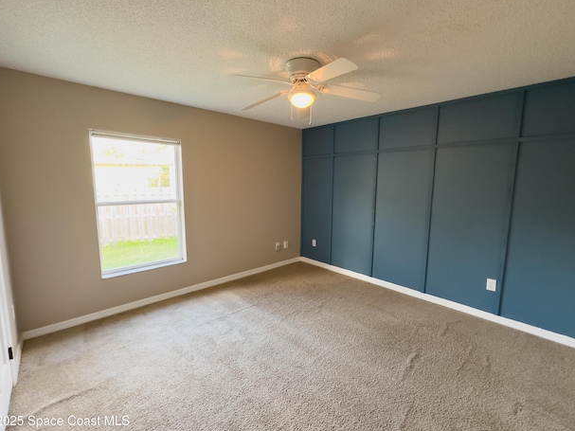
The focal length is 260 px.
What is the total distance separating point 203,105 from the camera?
3.27 meters

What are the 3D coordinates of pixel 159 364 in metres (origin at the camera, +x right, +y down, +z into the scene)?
(-1.05, 1.22, 2.15)

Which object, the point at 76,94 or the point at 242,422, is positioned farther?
the point at 76,94

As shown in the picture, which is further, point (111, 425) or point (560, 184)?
point (560, 184)

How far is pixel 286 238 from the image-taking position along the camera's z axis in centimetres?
473

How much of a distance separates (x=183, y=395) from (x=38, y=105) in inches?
110

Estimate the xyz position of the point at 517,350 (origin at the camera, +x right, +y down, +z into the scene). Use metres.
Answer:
(2.07, 1.21, 2.34)

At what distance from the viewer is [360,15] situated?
147 centimetres

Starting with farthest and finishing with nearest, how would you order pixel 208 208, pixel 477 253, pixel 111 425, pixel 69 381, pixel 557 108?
pixel 208 208 > pixel 477 253 > pixel 557 108 > pixel 69 381 > pixel 111 425

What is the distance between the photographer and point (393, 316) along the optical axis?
2.93 m

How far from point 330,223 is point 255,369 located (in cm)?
278

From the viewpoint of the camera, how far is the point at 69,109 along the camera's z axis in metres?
2.52

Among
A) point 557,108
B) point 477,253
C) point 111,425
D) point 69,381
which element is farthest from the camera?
point 477,253

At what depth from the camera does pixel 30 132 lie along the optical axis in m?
2.35

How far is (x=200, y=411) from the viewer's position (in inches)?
67.3

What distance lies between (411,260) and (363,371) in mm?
1869

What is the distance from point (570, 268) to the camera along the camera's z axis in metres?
2.40

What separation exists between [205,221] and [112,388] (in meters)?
2.09

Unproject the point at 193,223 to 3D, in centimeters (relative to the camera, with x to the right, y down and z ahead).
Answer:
(-126, 10, 351)

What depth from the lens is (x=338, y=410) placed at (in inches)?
67.6

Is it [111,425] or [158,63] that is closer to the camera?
[111,425]

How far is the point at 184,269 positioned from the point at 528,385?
356 centimetres

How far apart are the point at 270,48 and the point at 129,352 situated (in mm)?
2731
